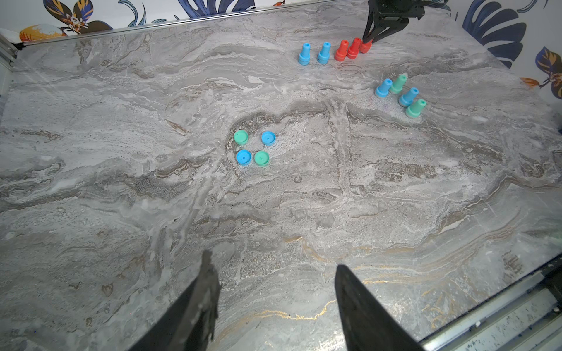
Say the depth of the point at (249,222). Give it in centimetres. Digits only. 30.5
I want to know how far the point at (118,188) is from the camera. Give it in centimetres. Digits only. 31.5
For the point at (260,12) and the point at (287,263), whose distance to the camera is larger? point at (260,12)
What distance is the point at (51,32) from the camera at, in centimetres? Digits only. 46.0
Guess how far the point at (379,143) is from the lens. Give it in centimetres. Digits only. 38.2
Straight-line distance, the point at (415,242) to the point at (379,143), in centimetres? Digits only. 17.0
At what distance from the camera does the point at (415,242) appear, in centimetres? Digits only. 30.9
